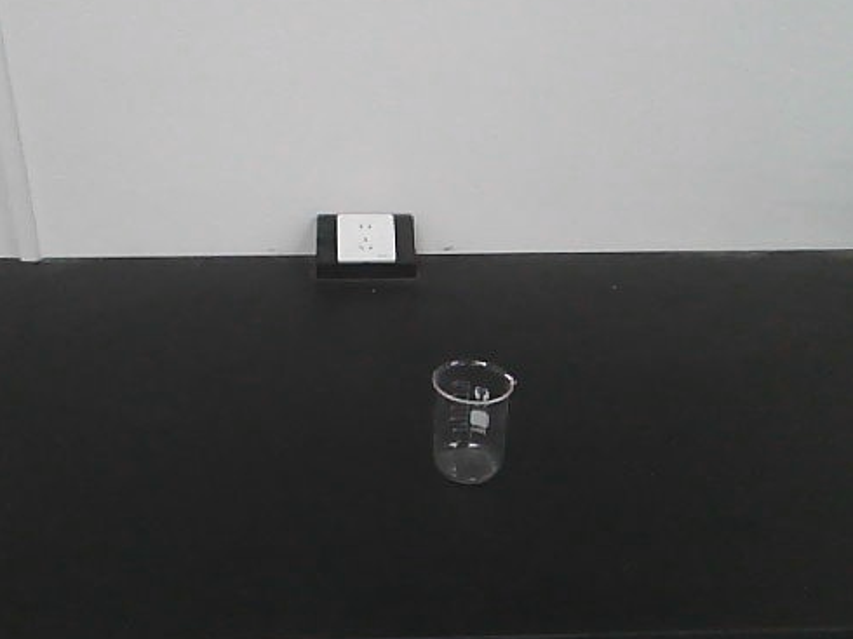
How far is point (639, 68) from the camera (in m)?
1.23
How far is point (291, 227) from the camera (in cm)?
130.8
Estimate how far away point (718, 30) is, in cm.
121.9
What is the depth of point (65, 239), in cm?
131.0
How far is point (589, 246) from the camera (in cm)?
133.7
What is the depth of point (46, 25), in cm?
118.6
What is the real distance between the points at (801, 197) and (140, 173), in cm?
99.8
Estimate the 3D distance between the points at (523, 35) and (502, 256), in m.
0.32
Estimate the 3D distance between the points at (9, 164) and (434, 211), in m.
0.62
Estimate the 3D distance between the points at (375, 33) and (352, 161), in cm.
18.4
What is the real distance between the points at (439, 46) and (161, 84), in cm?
39.1
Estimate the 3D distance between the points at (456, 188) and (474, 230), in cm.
7.3
